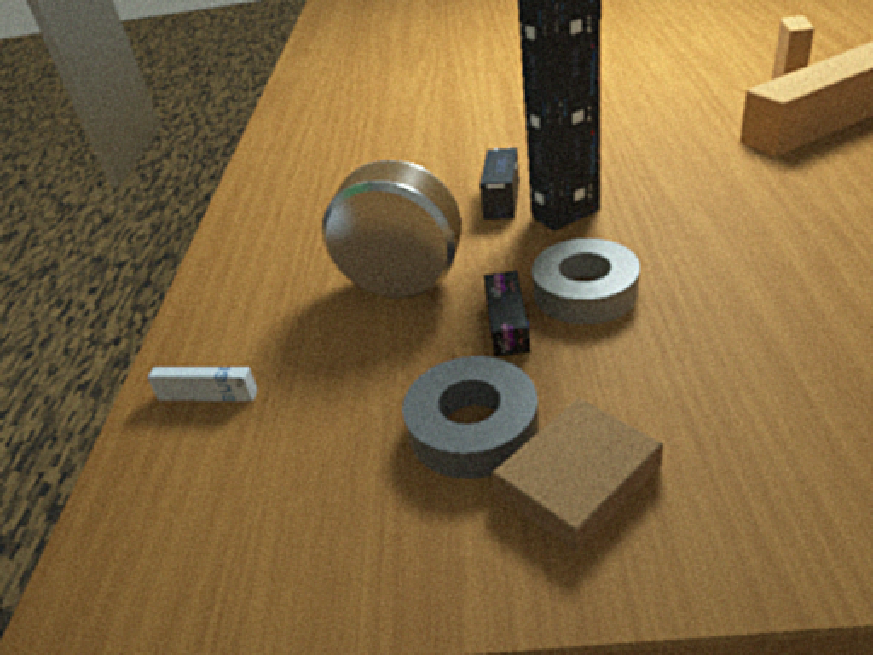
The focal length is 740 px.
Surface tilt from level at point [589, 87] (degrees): 90
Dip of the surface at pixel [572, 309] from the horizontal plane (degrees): 90
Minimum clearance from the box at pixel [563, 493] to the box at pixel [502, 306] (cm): 6
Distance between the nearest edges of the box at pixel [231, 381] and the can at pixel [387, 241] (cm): 9
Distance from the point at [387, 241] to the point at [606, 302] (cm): 14
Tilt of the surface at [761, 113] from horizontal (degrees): 90
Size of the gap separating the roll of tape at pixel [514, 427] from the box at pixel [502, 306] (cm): 2
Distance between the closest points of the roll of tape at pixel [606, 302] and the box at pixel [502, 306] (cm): 1
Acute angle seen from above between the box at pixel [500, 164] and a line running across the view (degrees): 81
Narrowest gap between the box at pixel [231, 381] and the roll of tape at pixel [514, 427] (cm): 10
